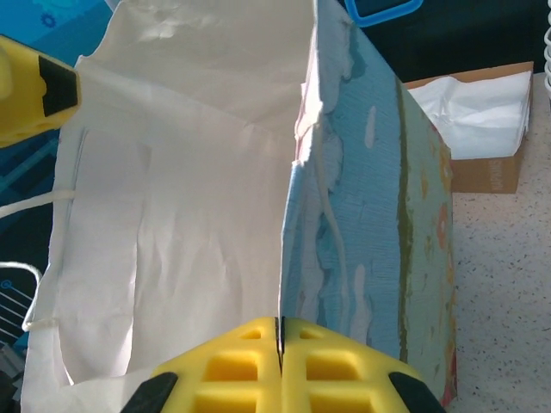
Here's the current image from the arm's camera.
Prompt: Guess how far the spot at pixel x=508, y=16 is from the lens.
Response: 51.7 centimetres

Prompt: Guess how far the spot at pixel x=487, y=125 is from the lens.
Response: 44.1 centimetres

Prompt: Guess how far the spot at pixel x=390, y=200 is from the lens.
Response: 15.5 centimetres

Prompt: Guess how far the spot at pixel x=493, y=157 is from the lens.
Response: 38.0 centimetres

Prompt: Guess how far the spot at pixel x=300, y=245 is from the lens.
Response: 9.7 centimetres

